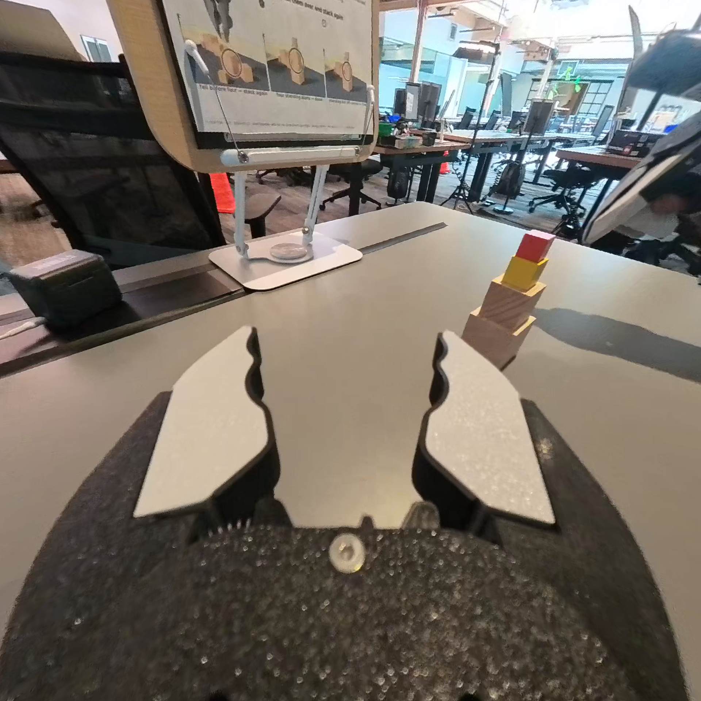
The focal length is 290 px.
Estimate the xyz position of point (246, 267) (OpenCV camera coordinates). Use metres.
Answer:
(-0.163, -0.130, 0.461)

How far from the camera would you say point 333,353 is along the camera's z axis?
0.323m

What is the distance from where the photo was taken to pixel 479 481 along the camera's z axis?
0.214 feet

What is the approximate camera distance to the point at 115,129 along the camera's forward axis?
22.63 inches

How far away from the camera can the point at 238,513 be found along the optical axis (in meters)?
0.067

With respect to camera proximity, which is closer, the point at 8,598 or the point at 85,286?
the point at 8,598

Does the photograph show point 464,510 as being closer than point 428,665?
No

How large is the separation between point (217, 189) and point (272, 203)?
256.2 centimetres

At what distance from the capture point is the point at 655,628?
0.149 ft

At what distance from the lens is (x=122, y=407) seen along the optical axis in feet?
0.821

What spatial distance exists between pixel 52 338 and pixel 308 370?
0.893 ft

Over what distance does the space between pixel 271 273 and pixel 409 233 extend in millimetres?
347

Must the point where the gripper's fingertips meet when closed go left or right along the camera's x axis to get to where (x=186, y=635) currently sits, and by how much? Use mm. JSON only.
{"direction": "left", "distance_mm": 22}

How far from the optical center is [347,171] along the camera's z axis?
2.909 m

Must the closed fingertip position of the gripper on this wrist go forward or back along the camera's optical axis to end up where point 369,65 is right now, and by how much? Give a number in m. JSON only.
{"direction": "forward", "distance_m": 0.277}

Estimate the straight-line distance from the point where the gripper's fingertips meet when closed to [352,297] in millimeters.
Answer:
283

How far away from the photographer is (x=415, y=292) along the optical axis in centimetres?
44.3

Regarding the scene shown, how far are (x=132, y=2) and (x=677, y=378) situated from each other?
25.14 inches

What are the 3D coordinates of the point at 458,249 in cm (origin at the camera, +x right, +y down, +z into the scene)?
(21.8, -20.2, 59.1)

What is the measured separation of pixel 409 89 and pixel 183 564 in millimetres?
3954

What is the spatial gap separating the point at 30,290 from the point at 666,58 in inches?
25.20

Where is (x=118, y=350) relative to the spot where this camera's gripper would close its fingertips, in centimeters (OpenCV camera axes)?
(-23.9, 1.0, 16.0)

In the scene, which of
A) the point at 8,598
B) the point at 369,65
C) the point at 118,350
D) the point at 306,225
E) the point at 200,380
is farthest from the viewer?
the point at 306,225

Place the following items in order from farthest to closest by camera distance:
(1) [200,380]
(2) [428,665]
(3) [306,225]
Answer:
(3) [306,225] > (1) [200,380] > (2) [428,665]

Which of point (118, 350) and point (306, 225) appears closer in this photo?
point (118, 350)

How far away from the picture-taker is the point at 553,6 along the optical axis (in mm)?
4584

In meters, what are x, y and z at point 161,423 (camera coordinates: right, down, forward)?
(-0.049, 0.019, 0.076)
